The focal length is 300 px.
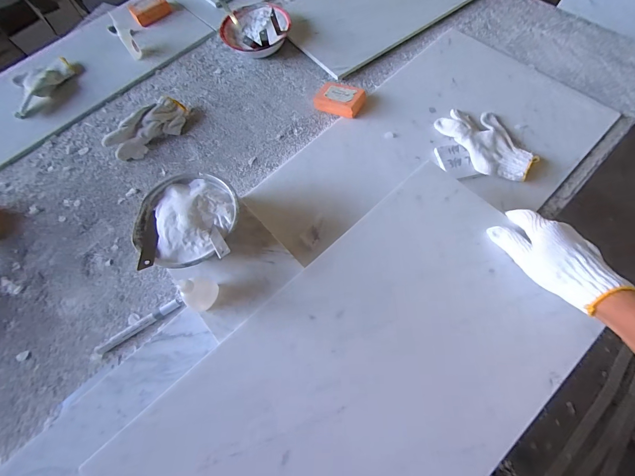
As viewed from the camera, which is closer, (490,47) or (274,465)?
(274,465)

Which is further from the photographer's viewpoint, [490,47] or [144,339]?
[490,47]

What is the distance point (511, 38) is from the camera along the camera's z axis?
26.89 inches

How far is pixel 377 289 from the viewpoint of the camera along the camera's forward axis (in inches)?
15.44

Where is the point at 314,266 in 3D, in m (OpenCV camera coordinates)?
(-0.005, 0.040, 0.414)

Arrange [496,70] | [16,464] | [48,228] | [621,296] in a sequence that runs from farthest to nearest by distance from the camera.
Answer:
[496,70] → [48,228] → [16,464] → [621,296]

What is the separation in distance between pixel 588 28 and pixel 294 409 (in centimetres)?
100.9

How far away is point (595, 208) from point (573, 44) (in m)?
1.023

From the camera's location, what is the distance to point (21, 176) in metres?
0.596

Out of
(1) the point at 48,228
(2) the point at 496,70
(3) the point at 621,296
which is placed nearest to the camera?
(3) the point at 621,296

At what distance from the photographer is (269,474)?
12.82 inches

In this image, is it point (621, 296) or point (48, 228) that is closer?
point (621, 296)

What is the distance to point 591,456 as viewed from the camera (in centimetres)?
102.4

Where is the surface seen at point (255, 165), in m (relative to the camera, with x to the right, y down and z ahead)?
(-0.124, -0.147, 0.597)

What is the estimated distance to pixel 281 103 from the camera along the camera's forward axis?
65.2 centimetres

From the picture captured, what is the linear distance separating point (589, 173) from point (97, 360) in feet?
2.987

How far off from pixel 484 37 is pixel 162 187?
76.8cm

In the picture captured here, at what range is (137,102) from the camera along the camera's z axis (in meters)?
0.675

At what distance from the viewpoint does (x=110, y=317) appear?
49.5cm

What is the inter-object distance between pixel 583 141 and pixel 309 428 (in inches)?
26.98

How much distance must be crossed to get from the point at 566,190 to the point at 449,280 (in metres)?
0.337

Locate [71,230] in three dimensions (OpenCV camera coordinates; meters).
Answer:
(-0.468, -0.015, 0.562)

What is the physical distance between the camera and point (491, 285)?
392 mm
